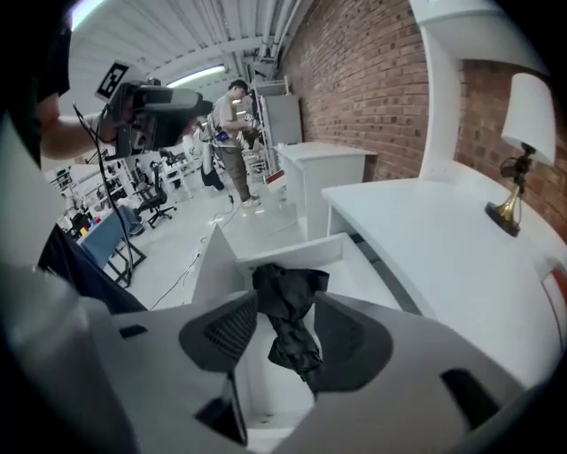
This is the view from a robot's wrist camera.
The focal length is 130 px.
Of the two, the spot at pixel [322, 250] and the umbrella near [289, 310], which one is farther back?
The spot at pixel [322, 250] is farther.

